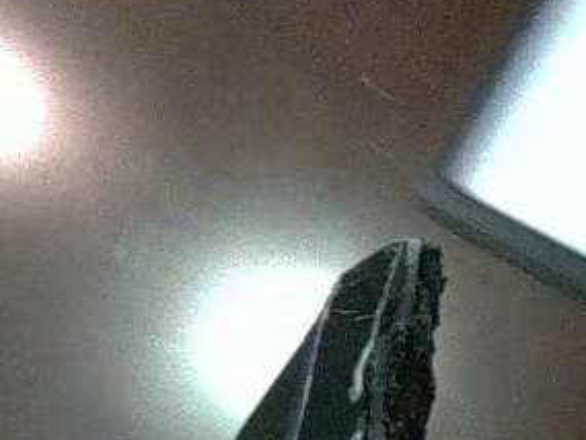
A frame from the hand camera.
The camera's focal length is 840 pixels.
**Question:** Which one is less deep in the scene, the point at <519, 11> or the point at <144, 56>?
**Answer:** The point at <519, 11>.

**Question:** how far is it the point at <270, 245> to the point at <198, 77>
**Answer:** Approx. 2.2 inches.

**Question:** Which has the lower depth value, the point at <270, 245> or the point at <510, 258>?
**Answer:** The point at <510, 258>.

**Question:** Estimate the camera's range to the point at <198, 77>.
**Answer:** Approx. 9.1 inches.

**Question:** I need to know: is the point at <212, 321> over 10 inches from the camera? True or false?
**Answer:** False.

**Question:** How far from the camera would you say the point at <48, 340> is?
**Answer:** Approx. 9.1 inches.

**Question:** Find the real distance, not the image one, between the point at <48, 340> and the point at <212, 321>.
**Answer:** Approx. 2.0 inches.

